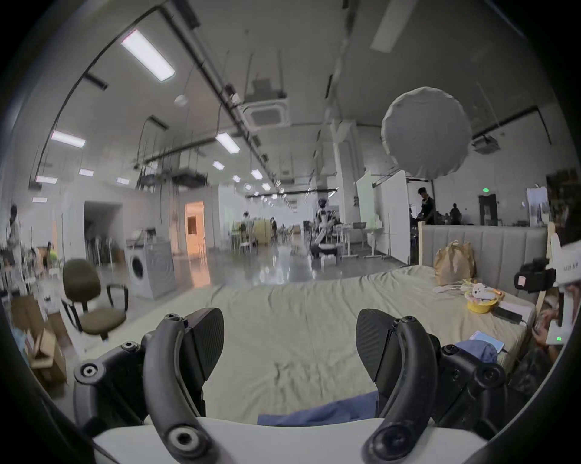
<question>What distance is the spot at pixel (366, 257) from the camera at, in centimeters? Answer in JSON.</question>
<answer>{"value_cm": 394.7}</answer>
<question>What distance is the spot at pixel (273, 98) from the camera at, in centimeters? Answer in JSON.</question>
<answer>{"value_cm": 263.9}</answer>
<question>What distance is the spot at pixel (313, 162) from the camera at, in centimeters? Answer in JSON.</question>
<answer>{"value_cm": 845.8}</answer>
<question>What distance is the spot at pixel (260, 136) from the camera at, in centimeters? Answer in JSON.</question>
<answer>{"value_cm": 701.7}</answer>
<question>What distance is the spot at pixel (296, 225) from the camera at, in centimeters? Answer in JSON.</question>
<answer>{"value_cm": 808.4}</answer>
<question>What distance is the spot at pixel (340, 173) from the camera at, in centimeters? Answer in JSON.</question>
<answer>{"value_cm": 619.4}</answer>
